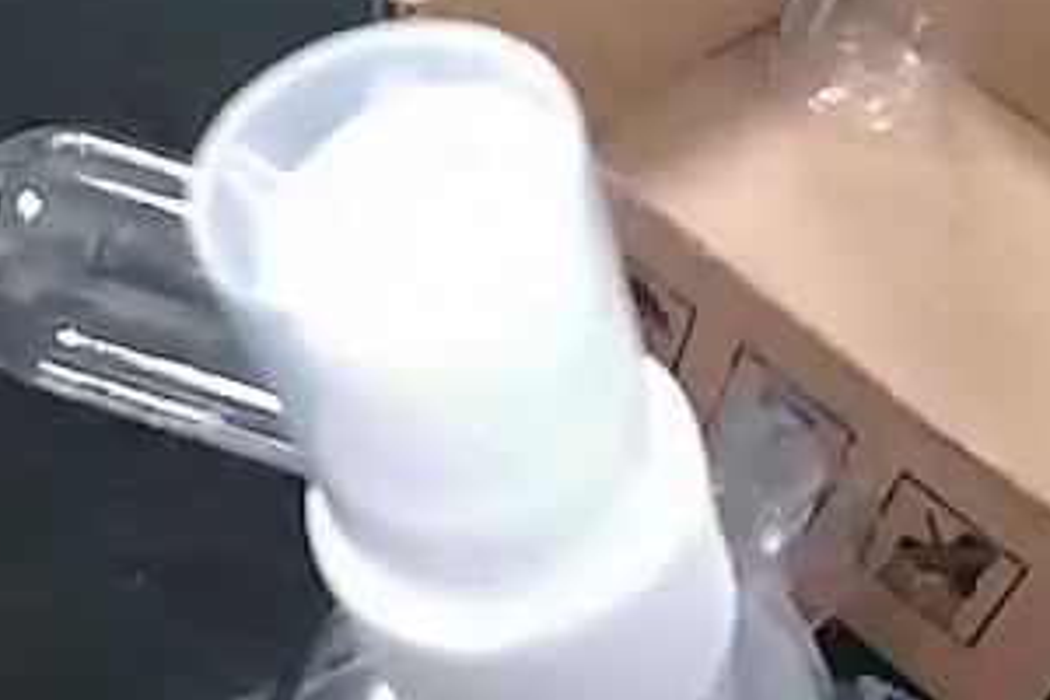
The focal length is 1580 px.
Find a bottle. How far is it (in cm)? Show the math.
Location: (47, 243)
Edge pixels: (48, 391), (129, 149)
Size in the image = √((129 - 48)² + (391 - 149)²) = 255 px
True size ≈ 3.9 cm
Depth = focal length × true size / size in the image = 1580 × 3.9 / 255 = 24.2 cm
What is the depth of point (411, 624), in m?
0.094
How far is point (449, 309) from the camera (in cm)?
7.7
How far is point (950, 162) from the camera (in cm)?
34.1
